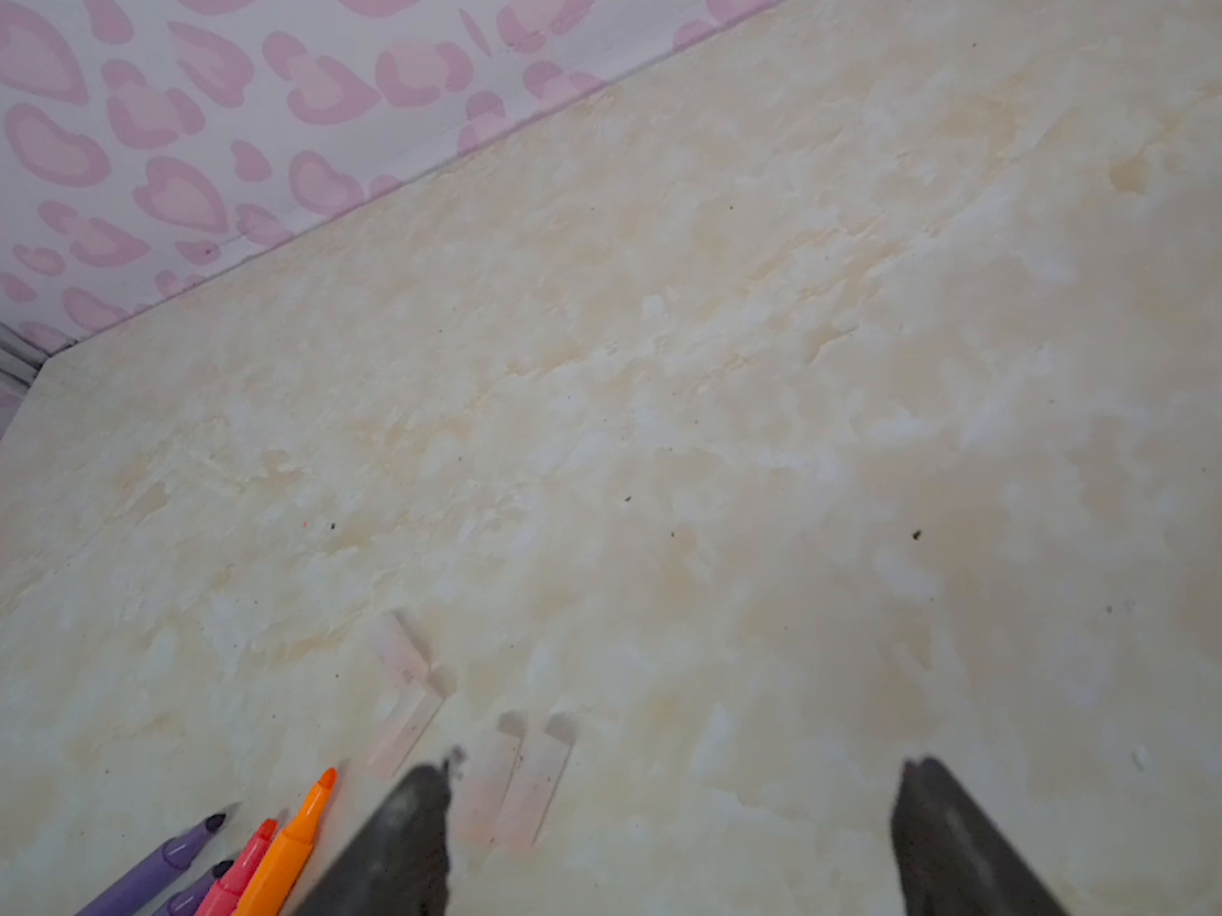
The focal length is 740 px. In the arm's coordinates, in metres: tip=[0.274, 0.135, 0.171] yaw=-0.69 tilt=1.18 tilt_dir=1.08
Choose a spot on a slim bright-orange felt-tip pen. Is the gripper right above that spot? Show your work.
Slim bright-orange felt-tip pen: at (281, 868)
Where the gripper would land: (912, 911)
Offset right in the image ~ -0.243 m
Offset up in the image ~ 0.023 m
Image right, in the arm's axes = (cos(yaw), sin(yaw)) = (cos(-0.69), sin(-0.69)) = (0.771, -0.637)
Image up, in the arm's axes = (-sin(yaw), cos(yaw)) = (0.637, 0.771)
Move = offset right * image right + offset up * image up = -0.243 * (0.771, -0.637) + 0.023 * (0.637, 0.771) = (-0.173, 0.173) m
Goal = tip + move = (0.274, 0.135) + (-0.173, 0.173) = (0.101, 0.308) m
Length of the move = sqrt((-0.173)**2 + 0.173**2) = 0.245 m
Lined up (within 0.02 m)? 0.245 >= 0.02, so no
